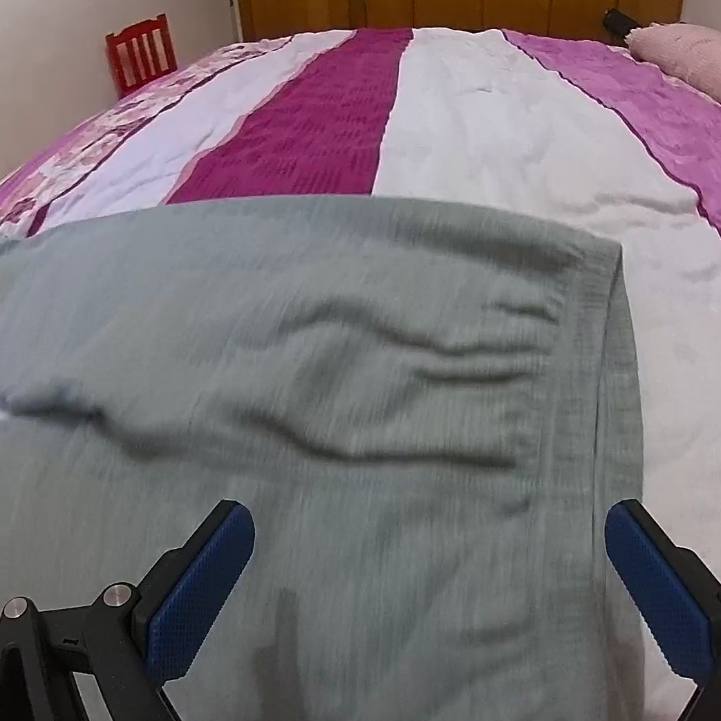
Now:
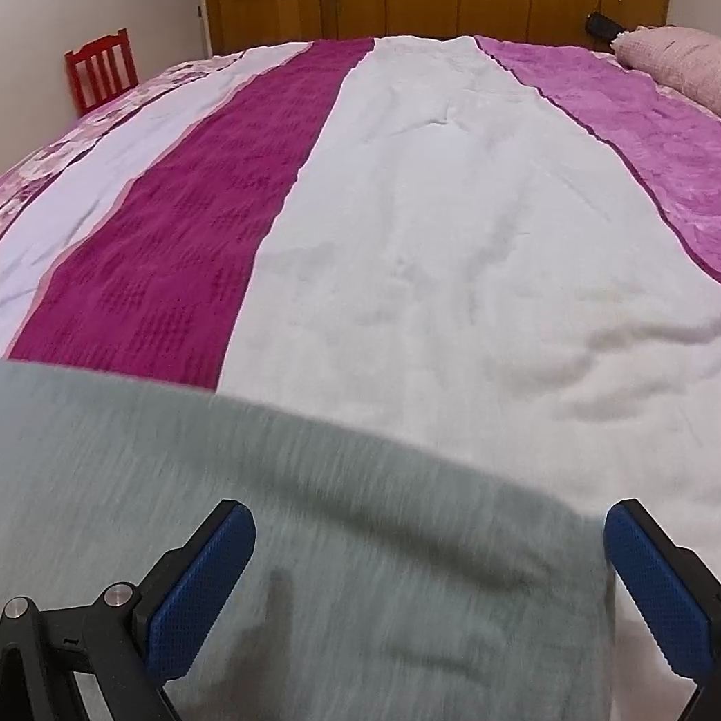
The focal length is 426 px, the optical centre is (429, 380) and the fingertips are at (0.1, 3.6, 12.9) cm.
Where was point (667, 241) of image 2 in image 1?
[650, 168]
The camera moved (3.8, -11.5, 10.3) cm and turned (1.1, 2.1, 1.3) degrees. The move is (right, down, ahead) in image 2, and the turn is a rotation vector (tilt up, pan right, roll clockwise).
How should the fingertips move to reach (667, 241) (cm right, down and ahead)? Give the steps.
Match in image 1: (650, 168)
Lens distortion: too large to triangulate
Depth by eye: about 25.0 cm
Right of the camera: about 16.5 cm
Down from the camera: about -9.7 cm
From the fingertips = (right, down, depth) - fingertips = (16.5, -9.7, 25.0) - (0.1, 3.6, 12.9) = (16.4, -13.3, 12.1) cm
If I closed now, would that point be between the fingertips? no
